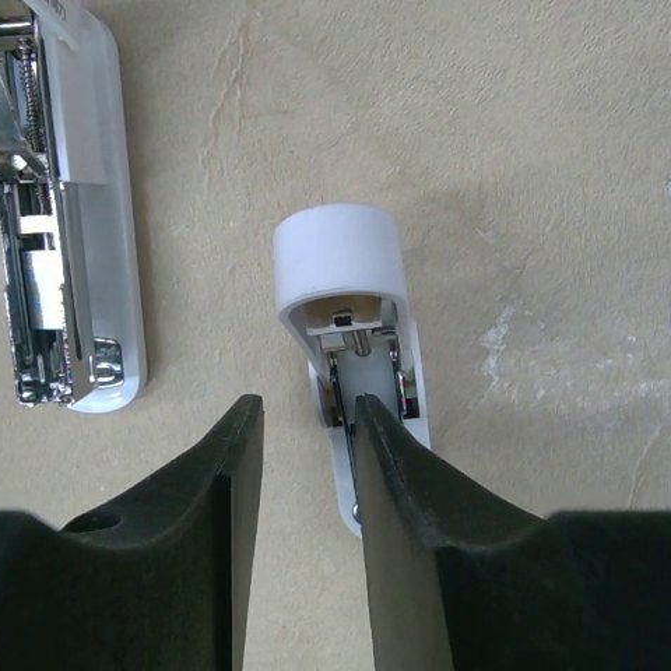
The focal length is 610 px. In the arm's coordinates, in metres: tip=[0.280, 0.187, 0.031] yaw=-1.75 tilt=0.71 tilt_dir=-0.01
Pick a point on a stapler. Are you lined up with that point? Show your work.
Stapler: pixel (30, 49)
Spot straight below the gripper: (314, 396)
Error right in the image: about -0.057 m
Error up in the image: about 0.081 m
Image right, in the arm's axes = (cos(yaw), sin(yaw)) = (cos(-1.75), sin(-1.75)) = (-0.178, -0.984)
Image up, in the arm's axes = (-sin(yaw), cos(yaw)) = (0.984, -0.178)
Move = error right * image right + error up * image up = -0.057 * (-0.178, -0.984) + 0.081 * (0.984, -0.178) = (0.090, 0.042) m
Target = tip + move = (0.280, 0.187) + (0.090, 0.042) = (0.370, 0.229) m
Length of the move = sqrt(0.090^2 + 0.042^2) = 0.099 m
Lined up (within 0.02 m)? 0.099 >= 0.02, so no
